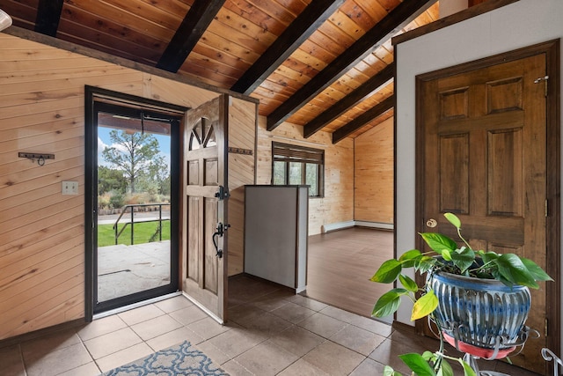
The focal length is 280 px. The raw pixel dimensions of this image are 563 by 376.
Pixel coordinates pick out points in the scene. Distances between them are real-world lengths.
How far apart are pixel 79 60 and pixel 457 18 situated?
323 centimetres

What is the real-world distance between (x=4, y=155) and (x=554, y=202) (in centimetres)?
402

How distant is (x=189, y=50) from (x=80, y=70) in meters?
1.05

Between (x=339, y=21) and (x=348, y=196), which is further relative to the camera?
(x=348, y=196)

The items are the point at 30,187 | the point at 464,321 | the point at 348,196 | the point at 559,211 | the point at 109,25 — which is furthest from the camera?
the point at 348,196

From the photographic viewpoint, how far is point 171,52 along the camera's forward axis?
3146 millimetres

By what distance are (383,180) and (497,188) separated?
19.7 feet

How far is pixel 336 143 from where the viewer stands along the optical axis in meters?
7.86

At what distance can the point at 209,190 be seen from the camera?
108 inches

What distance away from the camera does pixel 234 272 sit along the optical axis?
396 cm

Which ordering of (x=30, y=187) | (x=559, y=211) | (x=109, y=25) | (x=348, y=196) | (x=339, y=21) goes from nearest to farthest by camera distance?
(x=559, y=211) → (x=30, y=187) → (x=109, y=25) → (x=339, y=21) → (x=348, y=196)

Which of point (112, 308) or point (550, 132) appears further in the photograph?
point (112, 308)

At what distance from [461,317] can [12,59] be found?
131 inches

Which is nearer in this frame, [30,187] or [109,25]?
[30,187]

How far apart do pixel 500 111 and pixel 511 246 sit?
38.7 inches

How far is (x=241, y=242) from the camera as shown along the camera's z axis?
4.06 metres

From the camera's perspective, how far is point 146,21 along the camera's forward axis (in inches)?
111

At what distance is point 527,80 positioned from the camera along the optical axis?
196 cm

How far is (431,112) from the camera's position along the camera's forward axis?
7.78 ft

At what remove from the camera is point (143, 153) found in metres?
3.22

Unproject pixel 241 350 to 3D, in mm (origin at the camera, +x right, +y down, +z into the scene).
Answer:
(-312, 1267, 2195)

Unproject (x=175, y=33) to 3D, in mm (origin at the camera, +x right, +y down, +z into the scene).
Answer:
(-1143, -1670, 3041)

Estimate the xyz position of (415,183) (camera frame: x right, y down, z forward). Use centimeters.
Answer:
(116, -4, 244)
